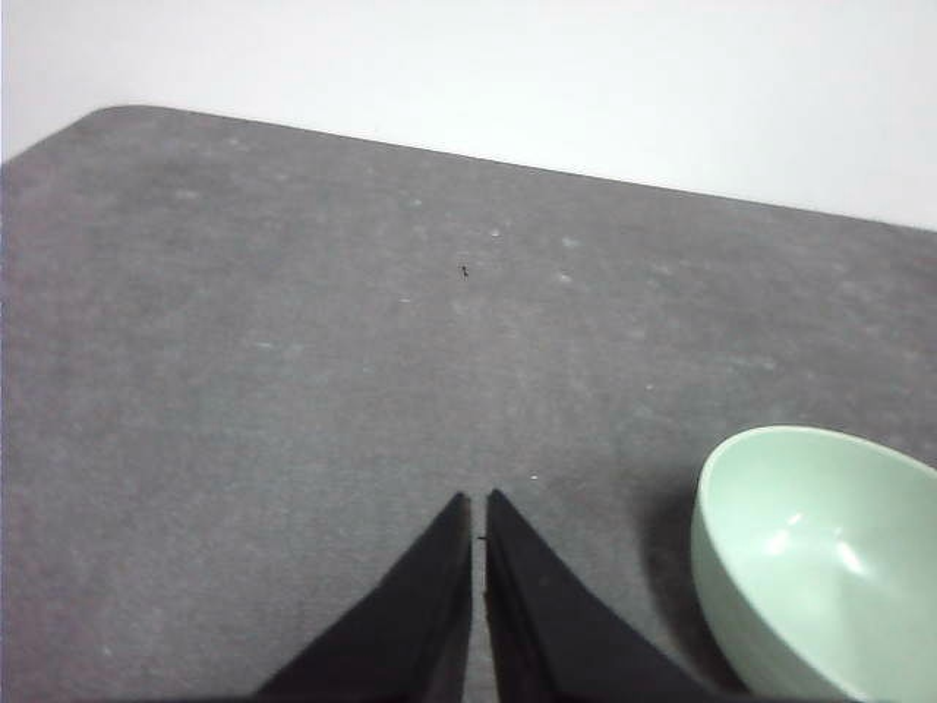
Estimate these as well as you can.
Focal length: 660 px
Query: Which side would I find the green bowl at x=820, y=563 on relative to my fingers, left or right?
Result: Right.
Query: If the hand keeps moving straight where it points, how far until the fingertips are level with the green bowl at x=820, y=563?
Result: ~0.127 m.
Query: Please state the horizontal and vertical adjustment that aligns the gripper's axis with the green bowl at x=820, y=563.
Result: 0.142 m right, then 0.111 m down.
